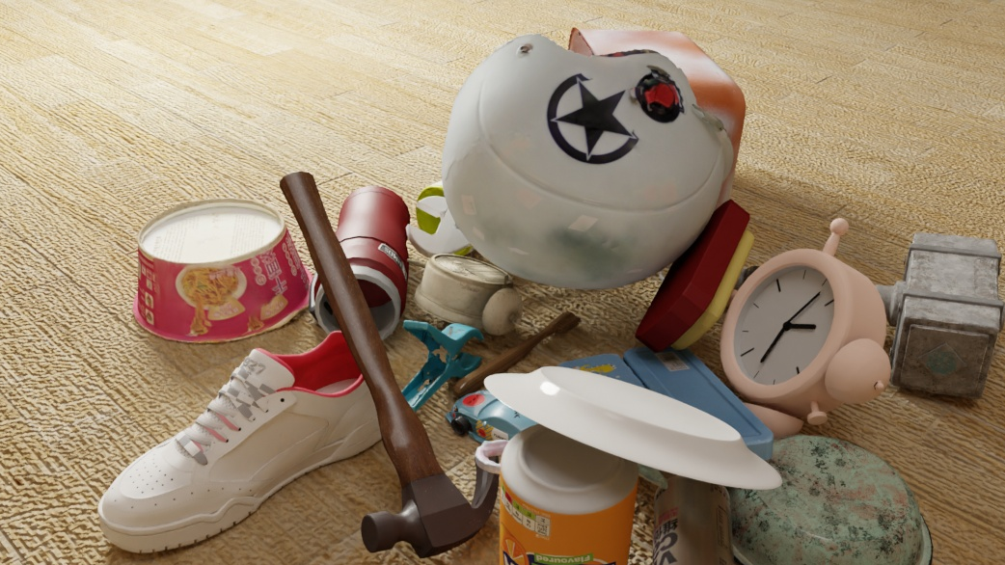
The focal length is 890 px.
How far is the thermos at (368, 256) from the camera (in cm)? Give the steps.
Edges: (354, 190), (337, 330)
Actual span parallel to the image plane ≈ 14.0 cm
Span in pixels = sqrt((354 - 337)^2 + (330 - 190)^2) = 141 px
Depth = focal length * actual span / span in pixels = 890 * 14.0 / 141 = 88.4 cm
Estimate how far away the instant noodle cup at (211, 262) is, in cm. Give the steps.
Edges: (137, 277), (309, 278)
Actual span parallel to the image plane ≈ 17.1 cm
Span in pixels = sqrt((309 - 137)^2 + (278 - 277)^2) = 172 px
Depth = focal length * actual span / span in pixels = 890 * 17.1 / 172 = 88.5 cm
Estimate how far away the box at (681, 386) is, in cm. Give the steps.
Edges: (567, 361), (772, 456)
Actual span parallel to the image plane ≈ 18.1 cm
Span in pixels = sqrt((772 - 567)^2 + (456 - 361)^2) = 226 px
Depth = focal length * actual span / span in pixels = 890 * 18.1 / 226 = 71.3 cm
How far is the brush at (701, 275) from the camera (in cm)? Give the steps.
Edges: (734, 201), (653, 351)
Actual span parallel to the image plane ≈ 15.4 cm
Span in pixels = sqrt((734 - 653)^2 + (351 - 201)^2) = 170 px
Depth = focal length * actual span / span in pixels = 890 * 15.4 / 170 = 80.6 cm
